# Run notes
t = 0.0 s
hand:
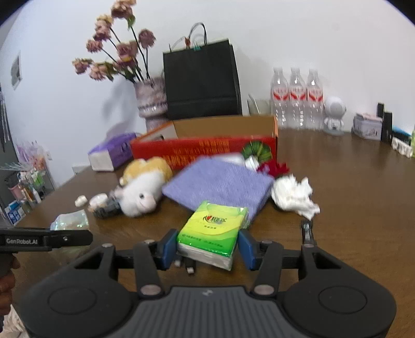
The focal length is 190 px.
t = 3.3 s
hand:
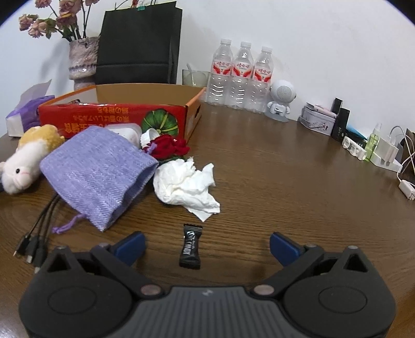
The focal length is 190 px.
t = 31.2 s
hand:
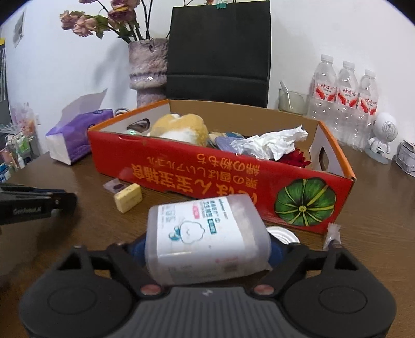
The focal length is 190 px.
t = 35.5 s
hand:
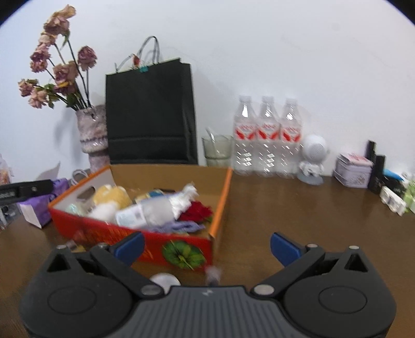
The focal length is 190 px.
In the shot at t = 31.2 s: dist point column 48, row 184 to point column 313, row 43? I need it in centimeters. 67.0 cm.
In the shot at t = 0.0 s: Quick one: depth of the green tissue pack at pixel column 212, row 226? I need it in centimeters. 13.5 cm.
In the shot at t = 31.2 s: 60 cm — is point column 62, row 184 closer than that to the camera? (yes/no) Yes.
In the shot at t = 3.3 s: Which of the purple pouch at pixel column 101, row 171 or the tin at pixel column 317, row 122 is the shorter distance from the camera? The purple pouch.
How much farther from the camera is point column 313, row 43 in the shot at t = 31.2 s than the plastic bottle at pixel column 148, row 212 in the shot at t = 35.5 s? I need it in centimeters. 7.0 cm.
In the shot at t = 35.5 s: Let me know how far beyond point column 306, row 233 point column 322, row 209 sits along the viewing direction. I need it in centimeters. 6.5 cm.
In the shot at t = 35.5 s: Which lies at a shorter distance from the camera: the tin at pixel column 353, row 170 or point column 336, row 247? Point column 336, row 247.
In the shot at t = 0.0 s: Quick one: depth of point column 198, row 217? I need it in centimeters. 14.2 cm.
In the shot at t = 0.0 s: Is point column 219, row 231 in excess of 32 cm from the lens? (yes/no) No.
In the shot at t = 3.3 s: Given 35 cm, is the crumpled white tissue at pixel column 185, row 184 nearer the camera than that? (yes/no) Yes.
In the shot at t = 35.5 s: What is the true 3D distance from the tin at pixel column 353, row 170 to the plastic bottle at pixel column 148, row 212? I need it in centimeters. 54.3 cm.
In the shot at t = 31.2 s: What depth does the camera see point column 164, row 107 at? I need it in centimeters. 39.2 cm.
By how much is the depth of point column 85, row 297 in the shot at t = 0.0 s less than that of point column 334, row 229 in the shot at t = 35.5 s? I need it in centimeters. 26.6 cm.
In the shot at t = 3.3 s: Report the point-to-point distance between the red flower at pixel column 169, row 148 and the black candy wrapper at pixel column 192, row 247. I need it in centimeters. 11.1 cm.
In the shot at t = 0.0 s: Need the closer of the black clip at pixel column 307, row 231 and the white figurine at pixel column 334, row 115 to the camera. The black clip.
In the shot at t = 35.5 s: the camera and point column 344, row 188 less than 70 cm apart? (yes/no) Yes.
